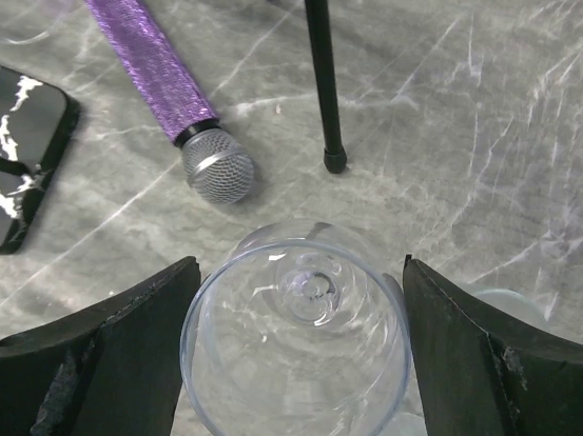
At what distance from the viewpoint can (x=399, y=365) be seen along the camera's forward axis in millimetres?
148

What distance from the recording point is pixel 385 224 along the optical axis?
0.343 m

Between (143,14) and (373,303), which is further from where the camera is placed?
(143,14)

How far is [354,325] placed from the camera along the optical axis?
0.535ft

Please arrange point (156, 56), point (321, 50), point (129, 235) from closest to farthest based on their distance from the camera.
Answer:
point (321, 50), point (156, 56), point (129, 235)

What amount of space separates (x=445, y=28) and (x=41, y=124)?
345 millimetres

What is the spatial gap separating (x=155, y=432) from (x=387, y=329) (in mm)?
87

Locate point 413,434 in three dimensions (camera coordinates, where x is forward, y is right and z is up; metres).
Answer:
(0.327, 0.099, -0.175)

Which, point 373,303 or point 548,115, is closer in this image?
point 373,303

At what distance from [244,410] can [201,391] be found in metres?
0.017

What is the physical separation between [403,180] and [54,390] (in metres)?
0.313

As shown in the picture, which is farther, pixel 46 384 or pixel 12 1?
pixel 12 1

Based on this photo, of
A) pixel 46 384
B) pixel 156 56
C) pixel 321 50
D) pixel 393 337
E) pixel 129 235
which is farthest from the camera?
pixel 129 235

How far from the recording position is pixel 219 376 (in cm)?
15.0

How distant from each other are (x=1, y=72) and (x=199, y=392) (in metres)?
0.324

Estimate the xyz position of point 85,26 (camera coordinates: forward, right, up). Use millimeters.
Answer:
(358, -173, 162)

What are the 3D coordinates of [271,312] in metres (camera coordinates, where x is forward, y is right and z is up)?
(0.167, -0.008, -0.038)

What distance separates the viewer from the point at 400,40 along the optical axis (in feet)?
1.172

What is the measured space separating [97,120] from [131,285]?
13.9 centimetres

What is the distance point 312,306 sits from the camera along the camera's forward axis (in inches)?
6.62

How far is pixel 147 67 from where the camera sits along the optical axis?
32.1cm

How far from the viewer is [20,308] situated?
13.29 inches

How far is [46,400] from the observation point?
0.068 metres
